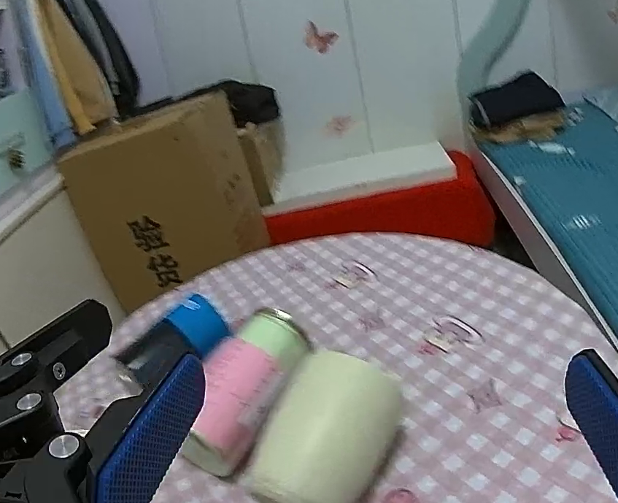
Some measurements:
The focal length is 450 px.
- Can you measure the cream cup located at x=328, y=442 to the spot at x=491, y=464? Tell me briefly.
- Looks like 0.114 m.
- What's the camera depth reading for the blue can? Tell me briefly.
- 0.396 m from the camera.
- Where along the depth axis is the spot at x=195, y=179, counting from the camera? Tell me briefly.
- Approximately 1.087 m.
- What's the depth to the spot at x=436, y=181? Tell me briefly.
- Estimated at 1.444 m.
